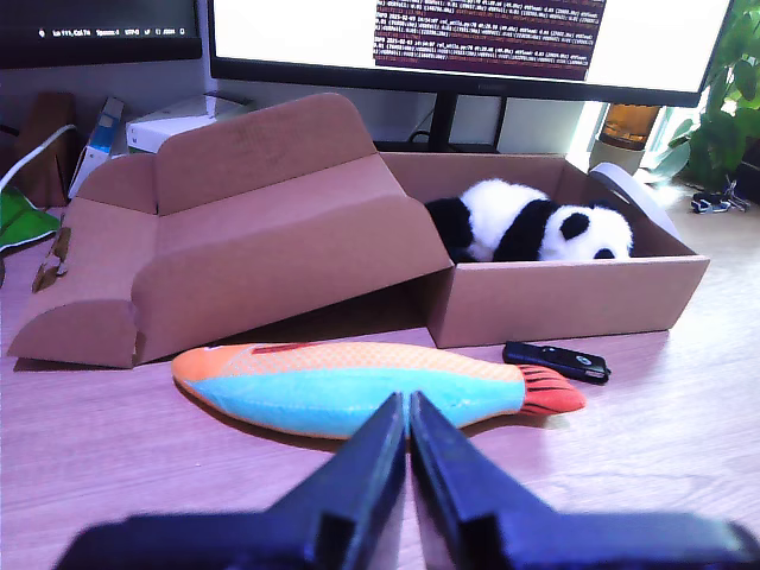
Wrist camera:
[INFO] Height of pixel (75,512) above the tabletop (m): 0.000
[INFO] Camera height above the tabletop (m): 0.233
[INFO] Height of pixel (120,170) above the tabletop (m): 0.035
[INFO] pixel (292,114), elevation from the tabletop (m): 0.093
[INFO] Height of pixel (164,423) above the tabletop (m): 0.000
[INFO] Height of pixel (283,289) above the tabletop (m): 0.052
